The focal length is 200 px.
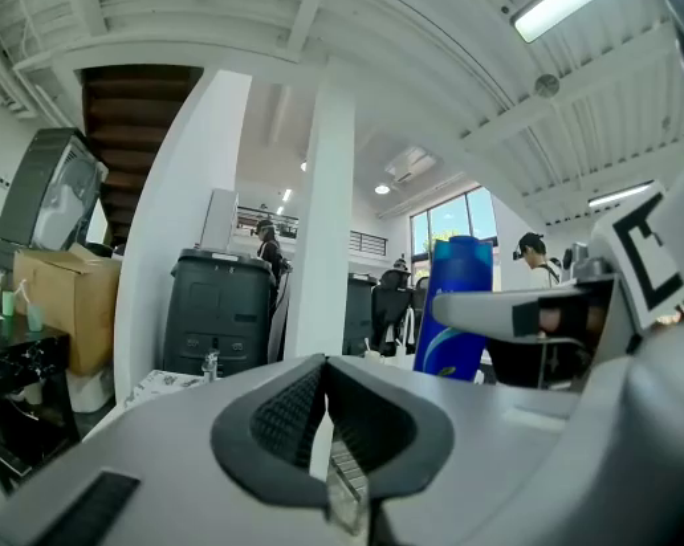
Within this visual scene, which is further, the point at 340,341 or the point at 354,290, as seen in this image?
the point at 354,290

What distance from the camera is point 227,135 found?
1.762 metres

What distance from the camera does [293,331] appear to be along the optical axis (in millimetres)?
843

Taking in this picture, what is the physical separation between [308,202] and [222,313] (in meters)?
0.717

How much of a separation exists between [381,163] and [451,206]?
279.8cm

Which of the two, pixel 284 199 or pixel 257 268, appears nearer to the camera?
pixel 257 268

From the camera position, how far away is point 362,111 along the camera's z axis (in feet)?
4.738

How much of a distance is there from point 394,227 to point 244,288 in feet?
23.951

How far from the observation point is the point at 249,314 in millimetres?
993

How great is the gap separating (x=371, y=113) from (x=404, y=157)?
14.698 feet

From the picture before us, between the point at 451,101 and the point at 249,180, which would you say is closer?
the point at 451,101

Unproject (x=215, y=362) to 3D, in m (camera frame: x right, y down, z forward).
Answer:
(-0.417, 0.312, 0.571)

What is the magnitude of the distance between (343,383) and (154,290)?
1.275 meters

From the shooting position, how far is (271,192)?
19.076 ft

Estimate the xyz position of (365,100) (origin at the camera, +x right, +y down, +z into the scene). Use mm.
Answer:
(235, -1452, 1352)

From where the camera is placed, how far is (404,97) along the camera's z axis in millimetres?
1353

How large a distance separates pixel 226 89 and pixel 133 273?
1728mm

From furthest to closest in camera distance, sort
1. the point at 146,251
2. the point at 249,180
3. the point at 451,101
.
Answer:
the point at 249,180, the point at 451,101, the point at 146,251

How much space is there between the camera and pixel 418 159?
524.8 centimetres

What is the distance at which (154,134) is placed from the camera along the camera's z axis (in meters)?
1.154

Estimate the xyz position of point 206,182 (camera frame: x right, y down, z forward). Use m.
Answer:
(-1.238, -0.829, 1.476)

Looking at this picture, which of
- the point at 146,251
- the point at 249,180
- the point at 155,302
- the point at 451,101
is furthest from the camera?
the point at 249,180

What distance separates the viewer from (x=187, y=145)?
88.3 centimetres
